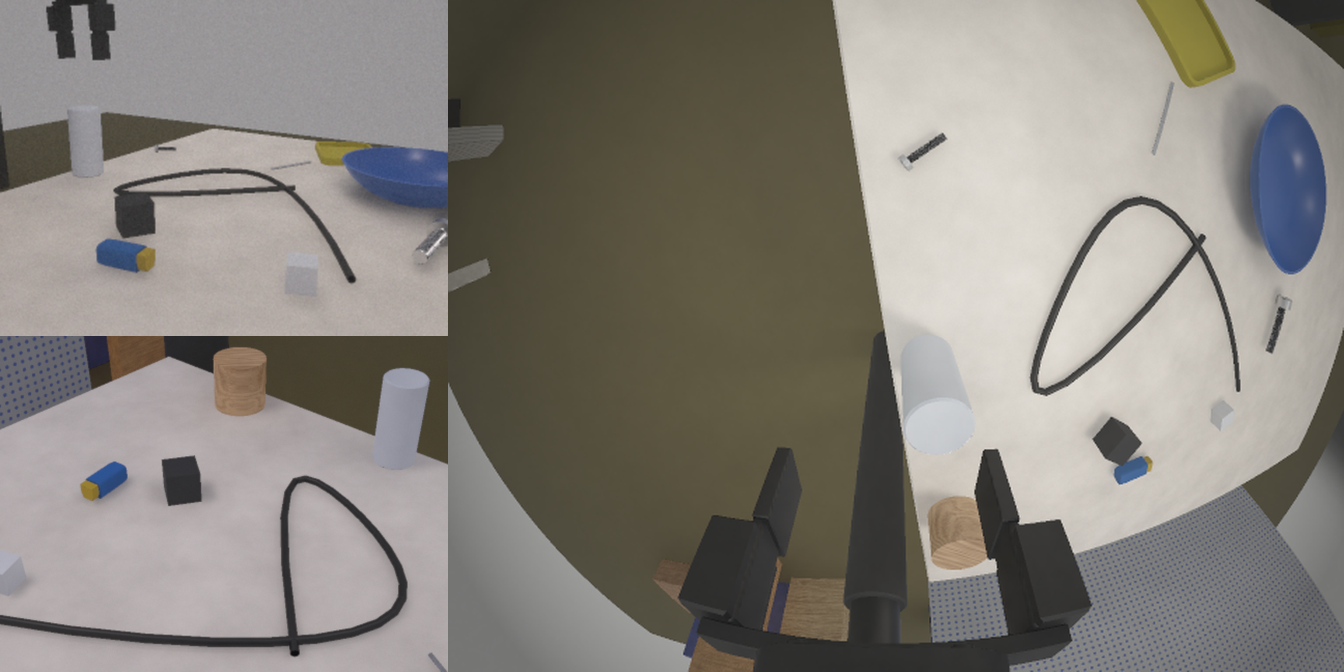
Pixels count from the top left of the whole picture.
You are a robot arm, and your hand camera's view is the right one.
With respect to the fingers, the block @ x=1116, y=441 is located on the right.
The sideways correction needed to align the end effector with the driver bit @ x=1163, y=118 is 21.1 centimetres right.
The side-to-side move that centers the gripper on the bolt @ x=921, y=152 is 1.9 centimetres right.
